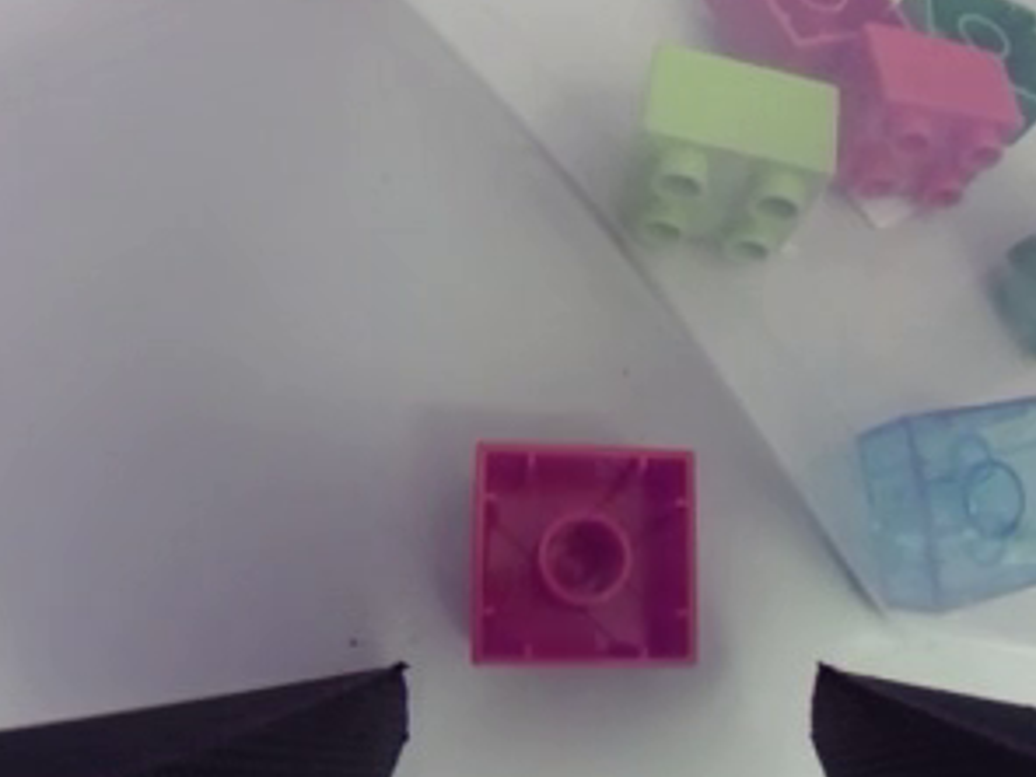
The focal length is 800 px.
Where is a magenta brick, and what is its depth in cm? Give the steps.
Pixel: (586, 509)
Edge pixels: (474, 554), (691, 554)
Span in pixels = 691 - 474 = 217 px
Real span ≈ 3.1 cm
Distance from the camera = focal length × real span / span in pixels = 800 × 3.1 / 217 = 11.4 cm
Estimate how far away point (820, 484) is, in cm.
14.1
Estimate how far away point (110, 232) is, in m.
0.131
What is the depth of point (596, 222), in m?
0.146
